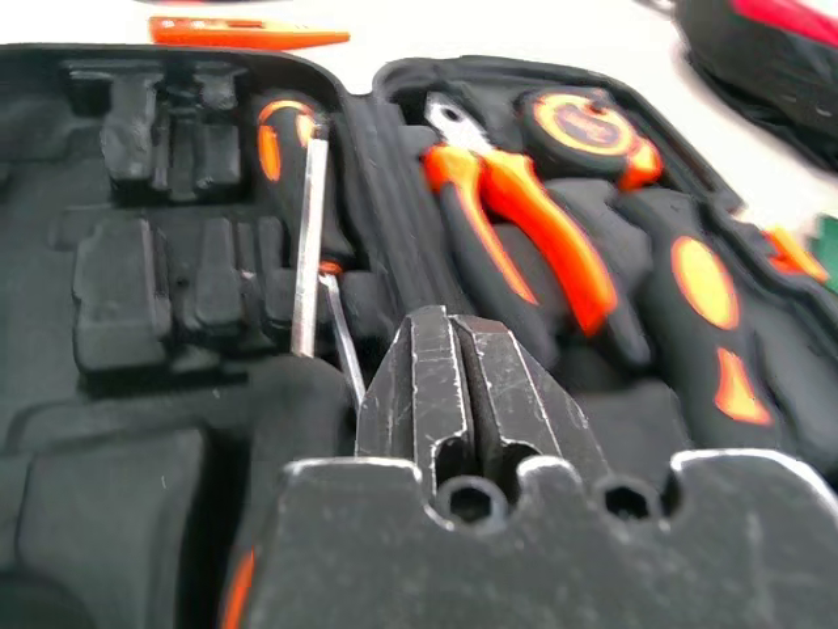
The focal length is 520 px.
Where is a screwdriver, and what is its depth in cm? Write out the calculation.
Pixel: (578, 136)
Opposite edges: (521, 125), (653, 146)
Size in pixels = sqrt((653 - 521)**2 + (146 - 125)**2) = 134 px
Actual size ~ 6.2 cm
Distance = focal length * actual size / size in pixels = 520 * 6.2 / 134 = 24.1 cm
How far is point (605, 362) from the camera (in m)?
0.158
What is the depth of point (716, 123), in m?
0.324
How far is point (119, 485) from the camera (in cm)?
10.8
